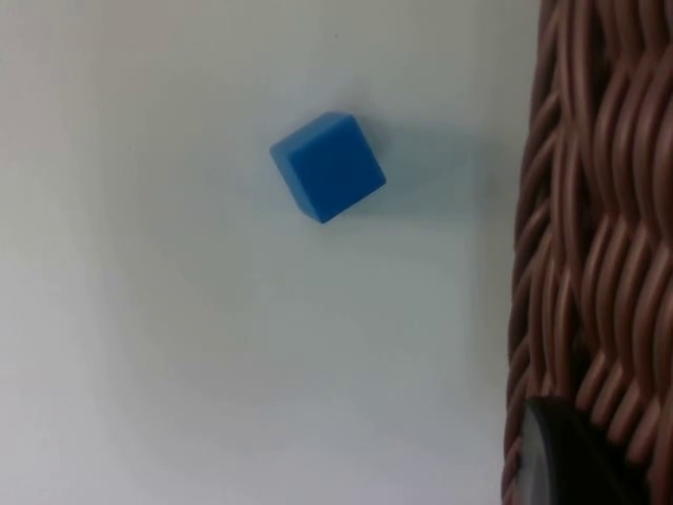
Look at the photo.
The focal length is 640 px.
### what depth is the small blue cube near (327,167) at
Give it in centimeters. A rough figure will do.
24 centimeters

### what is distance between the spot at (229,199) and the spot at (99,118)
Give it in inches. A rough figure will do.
2 inches

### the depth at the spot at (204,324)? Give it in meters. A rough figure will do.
0.26 meters

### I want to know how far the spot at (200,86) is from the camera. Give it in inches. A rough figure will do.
10 inches

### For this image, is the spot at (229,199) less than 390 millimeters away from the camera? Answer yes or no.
yes

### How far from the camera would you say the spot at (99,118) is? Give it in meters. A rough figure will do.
0.23 meters

